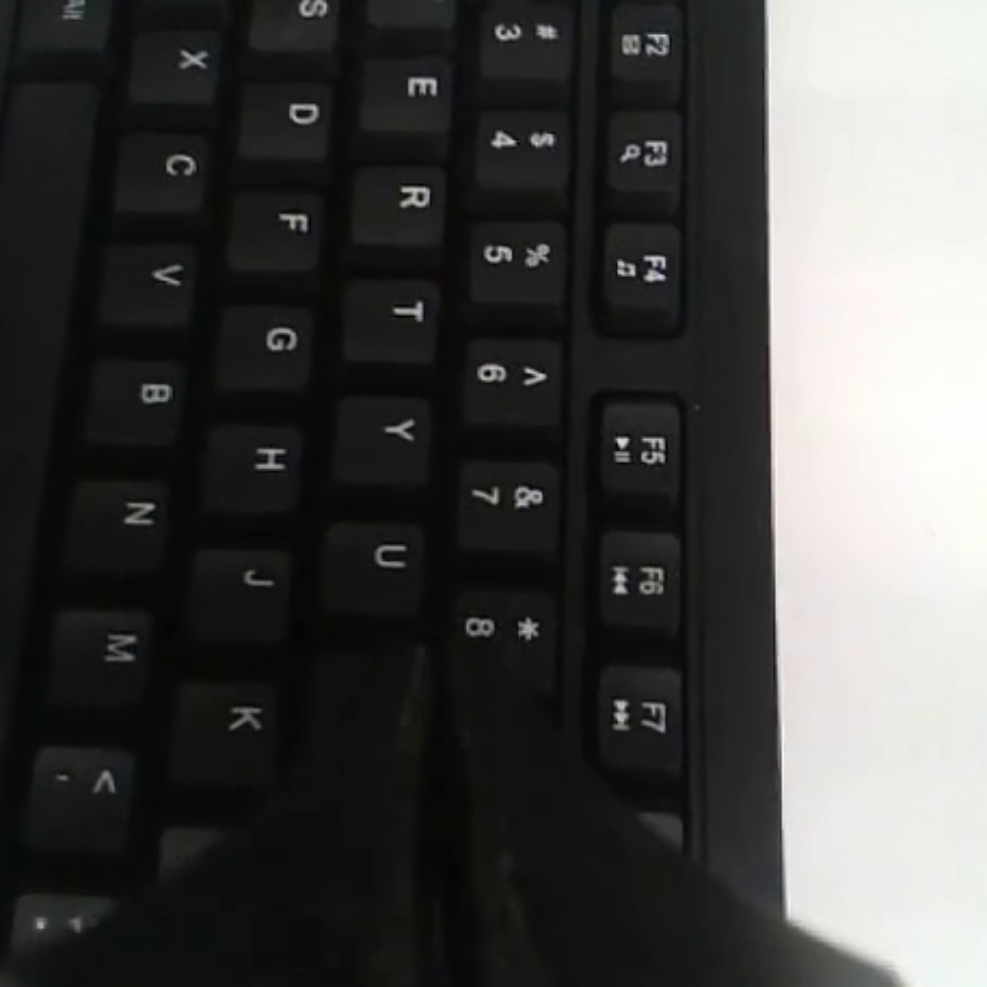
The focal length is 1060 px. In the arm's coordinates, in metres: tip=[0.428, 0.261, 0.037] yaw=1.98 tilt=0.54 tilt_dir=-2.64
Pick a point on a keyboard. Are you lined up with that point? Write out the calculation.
Keyboard: pixel (307, 329)
Spot straight below the gripper: (442, 753)
Error right in the image ≈ -0.021 m
Error up in the image ≈ 0.062 m
Image right, in the arm's axes = (cos(yaw), sin(yaw)) = (cos(1.98), sin(1.98)) = (-0.398, 0.917)
Image up, in the arm's axes = (-sin(yaw), cos(yaw)) = (-0.917, -0.398)
Move = error right × image right + error up × image up = -0.021 × (-0.398, 0.917) + 0.062 × (-0.917, -0.398) = (-0.048, -0.044) m
Target = tip + move = (0.428, 0.261) + (-0.048, -0.044) = (0.380, 0.217) m
Distance to move = √((-0.048)² + (-0.044)²) = 0.065 m
Lined up (within 0.02 m)? 0.065 ≥ 0.02, so no
